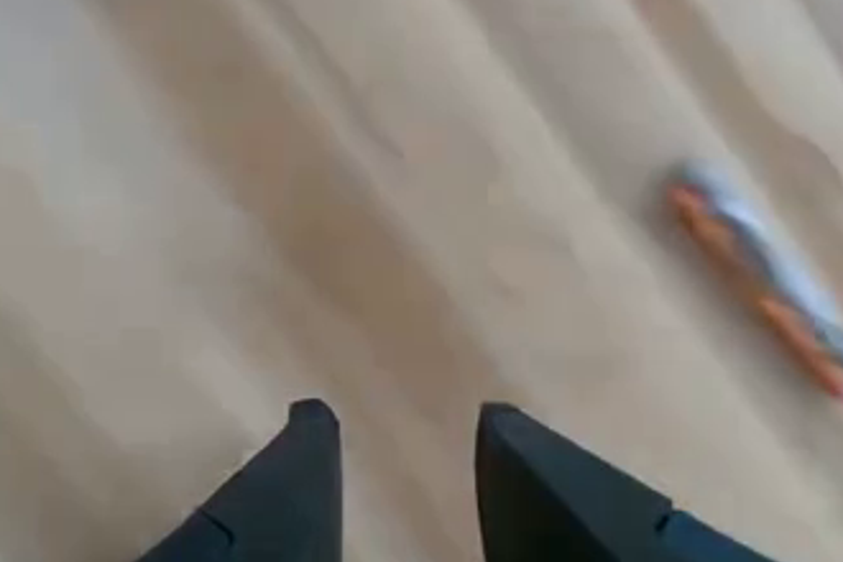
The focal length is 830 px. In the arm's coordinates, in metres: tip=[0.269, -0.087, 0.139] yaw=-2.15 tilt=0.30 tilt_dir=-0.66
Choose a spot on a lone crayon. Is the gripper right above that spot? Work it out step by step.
Lone crayon: at (765, 310)
Where the gripper would land: (360, 325)
Offset right in the image ≈ 0.132 m
Offset up in the image ≈ 0.005 m
Image right, in the arm's axes = (cos(yaw), sin(yaw)) = (cos(-2.15), sin(-2.15)) = (-0.547, -0.837)
Image up, in the arm's axes = (-sin(yaw), cos(yaw)) = (0.837, -0.547)
Move = offset right · image right + offset up · image up = 0.132 · (-0.547, -0.837) + 0.005 · (0.837, -0.547) = (-0.068, -0.113) m
Goal = tip + move = (0.269, -0.087) + (-0.068, -0.113) = (0.201, -0.200) m
Length of the move = √((-0.068)² + (-0.113)²) = 0.132 m
Lined up (within 0.02 m)? 0.132 ≥ 0.02, so no
